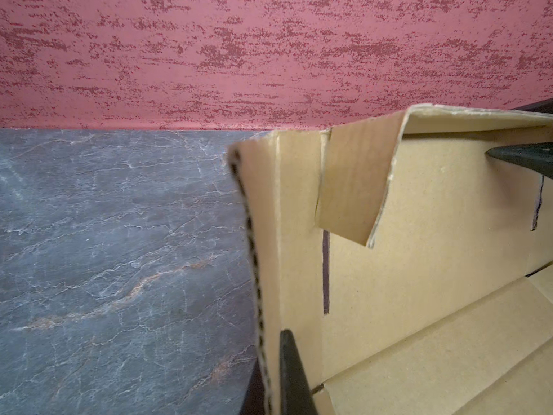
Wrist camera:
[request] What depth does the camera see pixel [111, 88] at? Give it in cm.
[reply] 40.1 centimeters
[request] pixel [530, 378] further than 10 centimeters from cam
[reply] Yes
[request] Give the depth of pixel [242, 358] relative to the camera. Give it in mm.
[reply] 212 millimeters
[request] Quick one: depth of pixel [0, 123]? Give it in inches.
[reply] 16.8 inches
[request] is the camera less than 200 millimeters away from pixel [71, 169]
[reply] No
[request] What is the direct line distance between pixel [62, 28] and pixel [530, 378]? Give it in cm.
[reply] 65.5 centimeters
